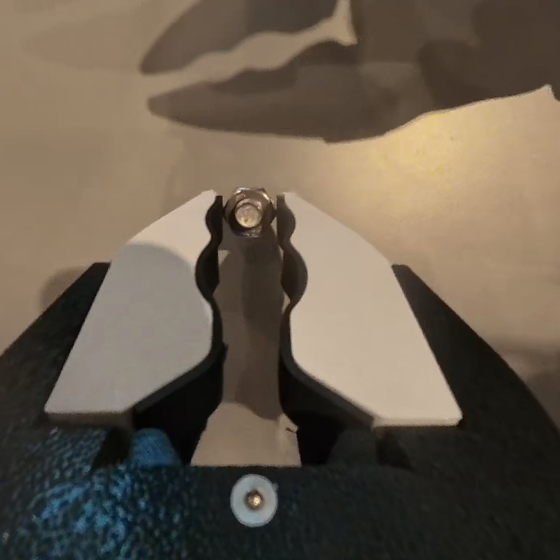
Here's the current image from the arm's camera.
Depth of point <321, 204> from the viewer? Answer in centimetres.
17.0 cm
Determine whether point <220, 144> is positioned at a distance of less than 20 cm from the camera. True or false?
True
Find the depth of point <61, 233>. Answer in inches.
6.5 in
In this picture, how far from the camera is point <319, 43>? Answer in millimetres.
158 mm
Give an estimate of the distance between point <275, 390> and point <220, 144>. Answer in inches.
4.3 in
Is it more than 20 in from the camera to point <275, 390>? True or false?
False
